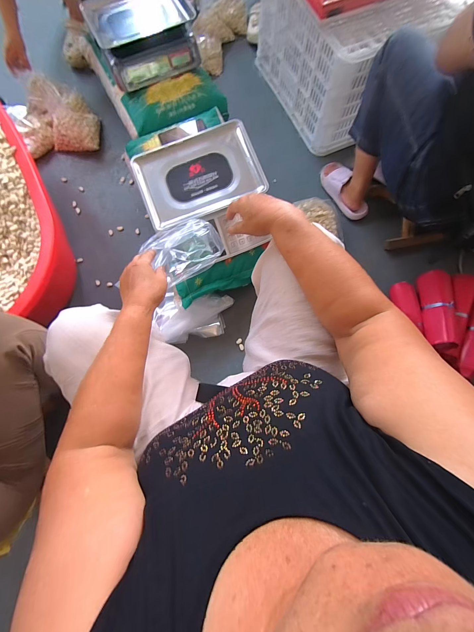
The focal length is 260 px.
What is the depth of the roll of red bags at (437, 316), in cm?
79.9
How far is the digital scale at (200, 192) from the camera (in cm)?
75.4
